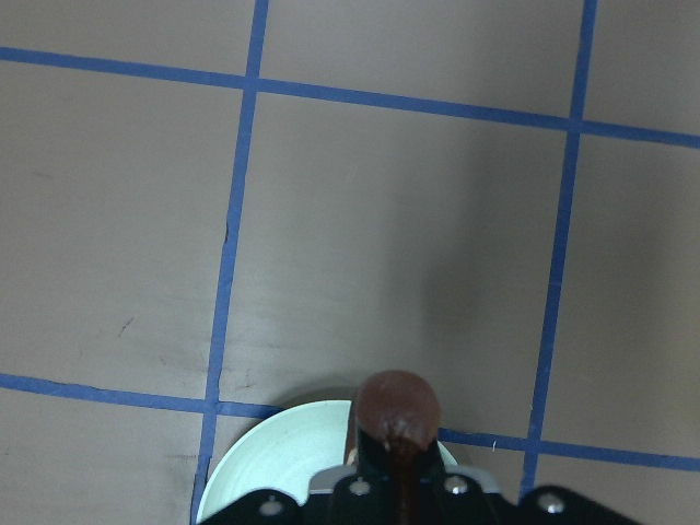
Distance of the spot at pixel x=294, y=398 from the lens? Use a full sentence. The spot at pixel x=294, y=398 has a depth from the camera of 37.6 centimeters.
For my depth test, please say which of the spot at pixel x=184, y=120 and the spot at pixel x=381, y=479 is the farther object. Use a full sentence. Checking the spot at pixel x=184, y=120 against the spot at pixel x=381, y=479, the farther from the camera turns out to be the spot at pixel x=184, y=120.
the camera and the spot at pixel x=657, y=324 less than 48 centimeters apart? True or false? true
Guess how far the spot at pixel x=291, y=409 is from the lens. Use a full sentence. Relative to the camera, the spot at pixel x=291, y=409 sits at a depth of 34.9 centimeters.
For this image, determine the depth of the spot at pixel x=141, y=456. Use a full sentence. In this image, the depth of the spot at pixel x=141, y=456 is roughly 37.5 centimeters.
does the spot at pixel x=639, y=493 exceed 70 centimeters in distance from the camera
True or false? false
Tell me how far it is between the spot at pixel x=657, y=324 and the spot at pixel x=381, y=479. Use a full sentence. Measured in 3D, the distance from the spot at pixel x=657, y=324 to the spot at pixel x=381, y=479 is 33.6 centimeters.
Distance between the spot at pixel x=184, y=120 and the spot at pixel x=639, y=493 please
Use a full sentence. The real-world distance between the spot at pixel x=184, y=120 and the spot at pixel x=639, y=493 is approximately 43.9 centimeters.
